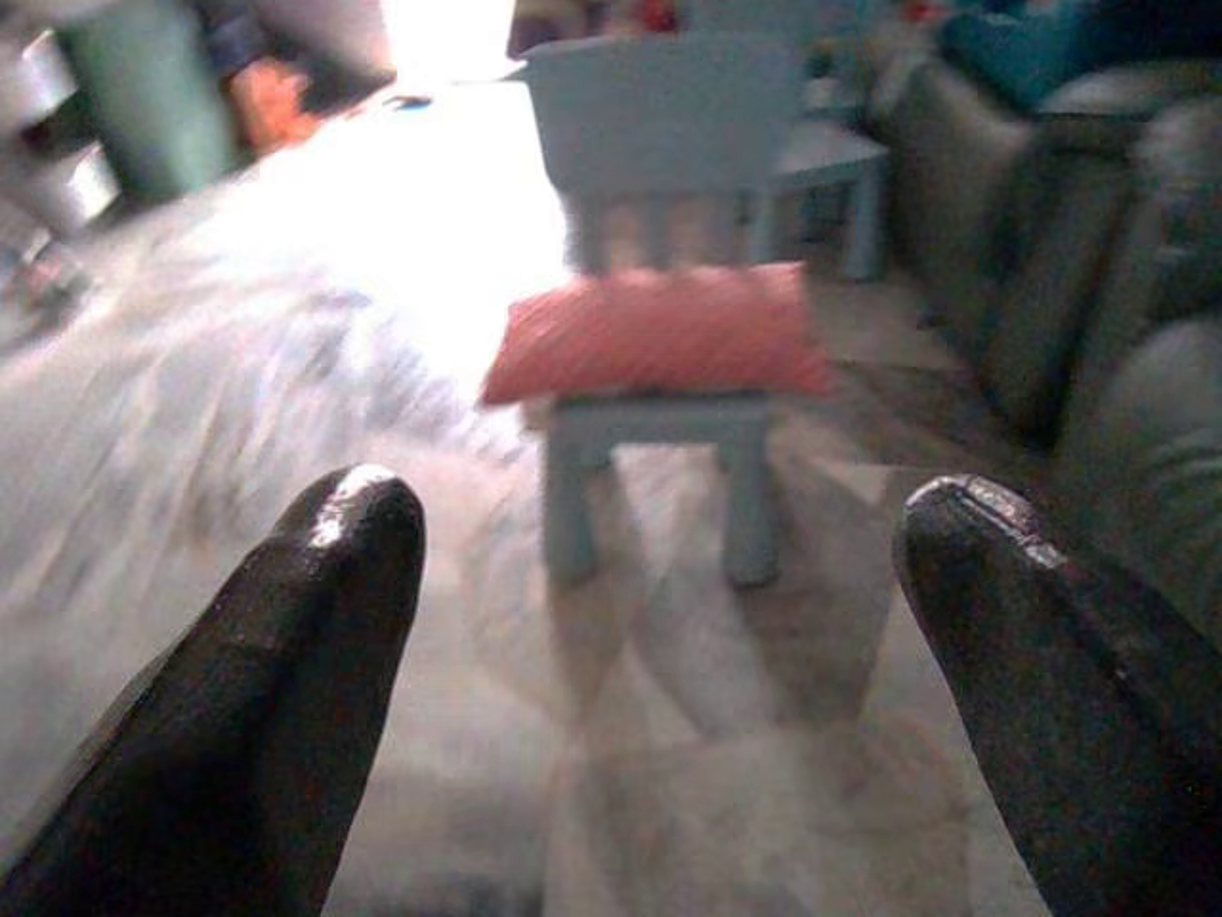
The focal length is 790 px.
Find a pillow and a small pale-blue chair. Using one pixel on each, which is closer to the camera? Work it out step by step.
Pillow: pixel (659, 333), depth ≈ 97.7 cm
Small pale-blue chair: pixel (659, 211), depth ≈ 111.0 cm
Compare the depths: 97.7 < 111.0
Closer to the camera: pillow
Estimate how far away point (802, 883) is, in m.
0.842
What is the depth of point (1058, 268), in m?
1.118
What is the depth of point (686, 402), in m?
0.984
